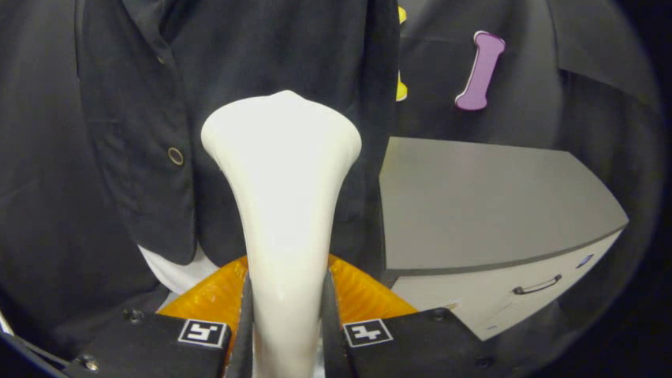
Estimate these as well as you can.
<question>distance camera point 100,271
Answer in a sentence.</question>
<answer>Point 100,271 sits 64.1 cm from the camera.</answer>
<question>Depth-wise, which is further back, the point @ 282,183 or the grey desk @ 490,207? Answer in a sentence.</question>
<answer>Of the pair the point @ 282,183 and the grey desk @ 490,207, the one farther out is the grey desk.</answer>
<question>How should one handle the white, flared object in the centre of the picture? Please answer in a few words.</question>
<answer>Grip its narrower section gently but firmly.</answer>
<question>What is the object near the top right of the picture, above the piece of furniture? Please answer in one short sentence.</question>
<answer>It is a purple shape resembling the capital letter I.</answer>
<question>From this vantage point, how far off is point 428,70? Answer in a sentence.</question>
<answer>Judging by eye, point 428,70 is 57.6 cm from the camera.</answer>
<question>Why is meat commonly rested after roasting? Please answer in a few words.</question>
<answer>To help it retain its juices.</answer>
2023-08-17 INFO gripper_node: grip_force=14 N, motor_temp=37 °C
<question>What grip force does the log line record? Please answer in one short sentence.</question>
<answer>The recorded grip force is 14 N.</answer>
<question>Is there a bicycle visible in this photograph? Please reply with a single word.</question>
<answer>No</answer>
